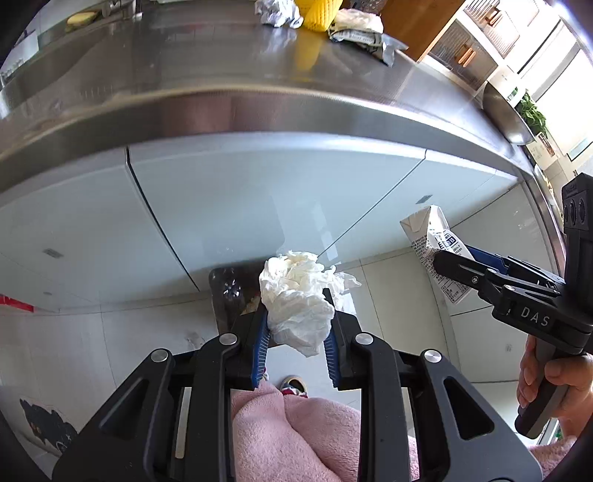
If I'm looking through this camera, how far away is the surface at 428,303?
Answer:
107.1 centimeters
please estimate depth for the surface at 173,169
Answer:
18.5 centimeters
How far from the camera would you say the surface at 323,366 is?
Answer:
81.1 centimeters
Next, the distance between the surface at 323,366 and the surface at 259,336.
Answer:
88.0 centimeters
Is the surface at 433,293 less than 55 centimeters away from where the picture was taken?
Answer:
no
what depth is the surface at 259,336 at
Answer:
8.2 centimeters
